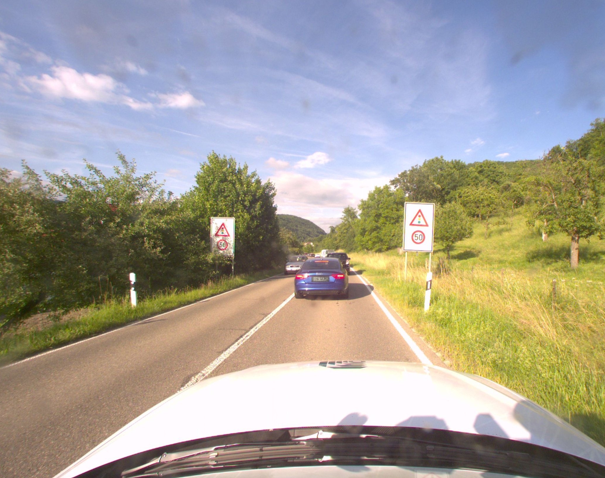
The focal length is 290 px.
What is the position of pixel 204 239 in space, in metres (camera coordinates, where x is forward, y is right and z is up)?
(18.46, -5.82, -0.05)

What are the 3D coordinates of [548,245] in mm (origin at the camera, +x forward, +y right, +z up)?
(18552, 17901, -434)

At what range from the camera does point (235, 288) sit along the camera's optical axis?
13333 mm

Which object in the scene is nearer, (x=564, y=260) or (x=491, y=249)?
(x=564, y=260)

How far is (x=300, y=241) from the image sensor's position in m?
57.6

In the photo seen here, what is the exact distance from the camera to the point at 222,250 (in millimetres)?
15650

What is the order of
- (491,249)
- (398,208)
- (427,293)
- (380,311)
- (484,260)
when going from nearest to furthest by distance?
(380,311)
(427,293)
(484,260)
(491,249)
(398,208)

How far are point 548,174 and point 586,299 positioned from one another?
9.48 meters

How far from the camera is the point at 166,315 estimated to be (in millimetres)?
7639

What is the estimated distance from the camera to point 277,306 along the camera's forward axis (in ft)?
27.6

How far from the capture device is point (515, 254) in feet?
60.1

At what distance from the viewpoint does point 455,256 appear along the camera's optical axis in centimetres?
2541

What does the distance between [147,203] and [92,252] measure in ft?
11.2

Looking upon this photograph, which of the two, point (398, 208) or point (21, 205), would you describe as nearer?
point (21, 205)

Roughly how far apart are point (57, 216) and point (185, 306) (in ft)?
18.5

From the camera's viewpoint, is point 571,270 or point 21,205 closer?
point 21,205

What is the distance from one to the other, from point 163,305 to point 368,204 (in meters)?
42.7

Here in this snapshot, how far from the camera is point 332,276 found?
883 cm

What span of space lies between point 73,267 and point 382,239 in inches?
1685

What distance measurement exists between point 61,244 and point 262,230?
11713mm

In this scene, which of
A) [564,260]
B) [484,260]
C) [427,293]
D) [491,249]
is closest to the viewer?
[427,293]

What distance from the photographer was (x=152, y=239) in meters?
13.3

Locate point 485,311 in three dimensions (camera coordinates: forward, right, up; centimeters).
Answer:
(580, 407, -158)
